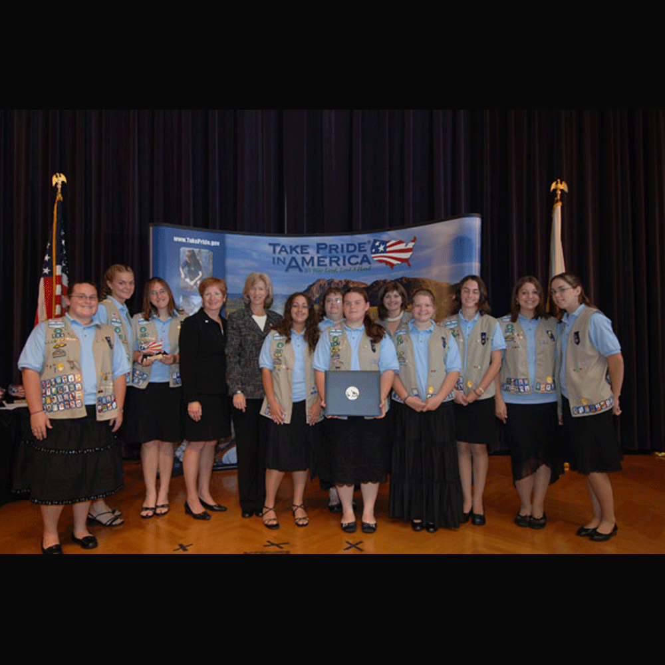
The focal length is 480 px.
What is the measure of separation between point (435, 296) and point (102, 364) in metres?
3.14

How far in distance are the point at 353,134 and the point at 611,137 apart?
3199mm

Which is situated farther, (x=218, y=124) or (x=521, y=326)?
(x=218, y=124)

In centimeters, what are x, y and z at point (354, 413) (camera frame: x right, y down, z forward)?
(14, 49, 292)

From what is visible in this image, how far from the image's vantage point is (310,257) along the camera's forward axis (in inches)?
202

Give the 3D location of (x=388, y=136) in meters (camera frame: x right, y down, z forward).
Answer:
(0.73, -2.56, 6.29)

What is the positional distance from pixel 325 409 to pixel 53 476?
5.24 feet

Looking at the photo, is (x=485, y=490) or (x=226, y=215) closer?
(x=485, y=490)

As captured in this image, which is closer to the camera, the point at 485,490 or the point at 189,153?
the point at 485,490

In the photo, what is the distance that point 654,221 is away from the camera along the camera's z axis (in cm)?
580

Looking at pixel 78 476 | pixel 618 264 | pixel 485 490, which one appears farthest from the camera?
pixel 618 264

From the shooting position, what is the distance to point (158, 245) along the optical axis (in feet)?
15.1

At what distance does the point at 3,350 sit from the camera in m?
5.95

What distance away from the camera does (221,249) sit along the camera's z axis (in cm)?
493

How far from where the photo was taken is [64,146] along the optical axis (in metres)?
6.08

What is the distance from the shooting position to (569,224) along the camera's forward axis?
598 centimetres

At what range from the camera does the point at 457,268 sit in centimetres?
451

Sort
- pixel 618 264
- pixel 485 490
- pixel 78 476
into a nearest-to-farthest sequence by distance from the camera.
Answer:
pixel 78 476 → pixel 485 490 → pixel 618 264

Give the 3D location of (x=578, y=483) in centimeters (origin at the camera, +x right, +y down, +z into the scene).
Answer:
(222, 136, 433)

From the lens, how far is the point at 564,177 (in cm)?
600

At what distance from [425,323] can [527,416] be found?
92 cm

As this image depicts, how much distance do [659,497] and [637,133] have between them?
4410mm

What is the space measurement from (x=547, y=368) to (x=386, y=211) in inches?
144
